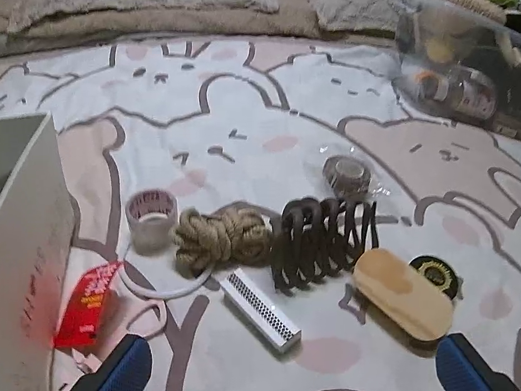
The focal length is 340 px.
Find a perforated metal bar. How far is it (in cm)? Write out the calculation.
Pixel: (261, 311)
Endpoints: (224, 272), (293, 345)
Span in the image = sqrt((293 - 224)**2 + (345 - 272)**2) = 100 px
True span ~ 7.1 cm
Depth = focal length * true span / span in the image = 340 * 7.1 / 100 = 24.1 cm
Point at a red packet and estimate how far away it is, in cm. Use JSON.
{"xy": [89, 302], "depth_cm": 19.9}
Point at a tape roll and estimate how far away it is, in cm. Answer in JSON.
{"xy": [150, 219], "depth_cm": 26.7}
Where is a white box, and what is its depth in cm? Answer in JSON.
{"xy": [10, 248], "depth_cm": 14.3}
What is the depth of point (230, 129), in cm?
40.4
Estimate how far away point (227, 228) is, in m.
0.252
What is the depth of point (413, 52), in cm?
52.9
